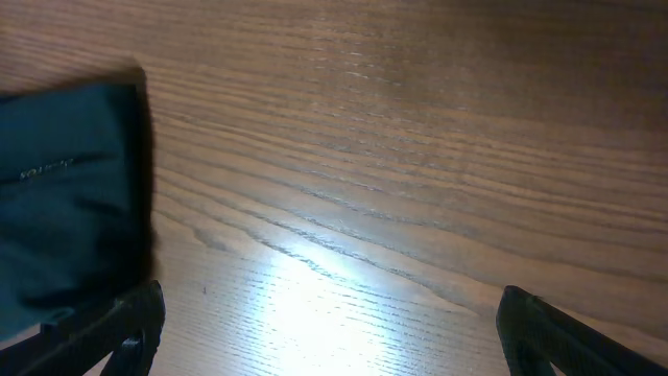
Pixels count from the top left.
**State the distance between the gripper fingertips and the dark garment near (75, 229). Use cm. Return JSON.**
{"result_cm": 25.8}

